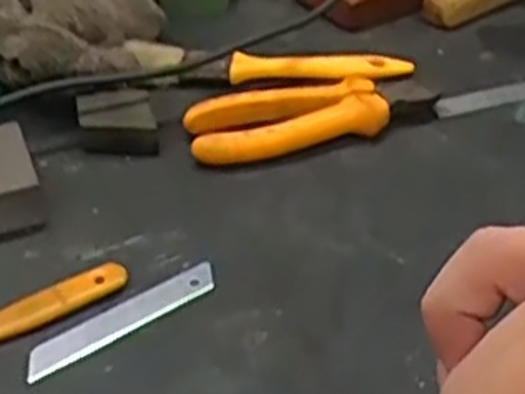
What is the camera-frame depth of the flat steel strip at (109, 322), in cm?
45.6
